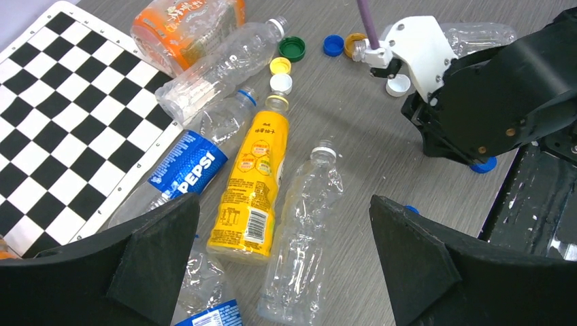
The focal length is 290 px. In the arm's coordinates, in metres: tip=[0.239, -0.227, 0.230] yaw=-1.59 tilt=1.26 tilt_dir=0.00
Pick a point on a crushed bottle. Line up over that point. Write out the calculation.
Crushed bottle: pixel (303, 231)
Going straight down, the gripper lands at: (291, 241)
Error right in the image ≈ 0.012 m
Error up in the image ≈ 0.010 m
Image right, in the arm's axes = (cos(yaw), sin(yaw)) = (cos(-1.59), sin(-1.59)) = (-0.019, -1.000)
Image up, in the arm's axes = (-sin(yaw), cos(yaw)) = (1.000, -0.019)
Move = error right × image right + error up × image up = 0.012 × (-0.019, -1.000) + 0.010 × (1.000, -0.019) = (0.010, -0.012) m
Target = tip + move = (0.239, -0.227) + (0.010, -0.012) = (0.249, -0.239) m
Length of the move = √(0.010² + (-0.012)²) = 0.016 m
Lined up already (within 0.02 m)? 0.016 < 0.02, so yes
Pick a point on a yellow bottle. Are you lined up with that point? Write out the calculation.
Yellow bottle: pixel (253, 190)
Going straight down, the gripper lands at: (291, 241)
Error right in the image ≈ -0.039 m
Error up in the image ≈ 0.049 m
Image right, in the arm's axes = (cos(yaw), sin(yaw)) = (cos(-1.59), sin(-1.59)) = (-0.019, -1.000)
Image up, in the arm's axes = (-sin(yaw), cos(yaw)) = (1.000, -0.019)
Move = error right × image right + error up × image up = -0.039 × (-0.019, -1.000) + 0.049 × (1.000, -0.019) = (0.050, 0.038) m
Target = tip + move = (0.239, -0.227) + (0.050, 0.038) = (0.289, -0.189) m
Length of the move = √(0.050² + 0.038²) = 0.063 m
Lined up (within 0.02 m)? 0.063 ≥ 0.02, so no
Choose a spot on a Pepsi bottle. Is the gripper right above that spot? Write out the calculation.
Pepsi bottle: pixel (187, 170)
Going straight down, the gripper lands at: (291, 241)
Error right in the image ≈ -0.115 m
Error up in the image ≈ 0.077 m
Image right, in the arm's axes = (cos(yaw), sin(yaw)) = (cos(-1.59), sin(-1.59)) = (-0.019, -1.000)
Image up, in the arm's axes = (-sin(yaw), cos(yaw)) = (1.000, -0.019)
Move = error right × image right + error up × image up = -0.115 × (-0.019, -1.000) + 0.077 × (1.000, -0.019) = (0.079, 0.114) m
Target = tip + move = (0.239, -0.227) + (0.079, 0.114) = (0.318, -0.113) m
Length of the move = √(0.079² + 0.114²) = 0.139 m
Lined up (within 0.02 m)? 0.139 ≥ 0.02, so no
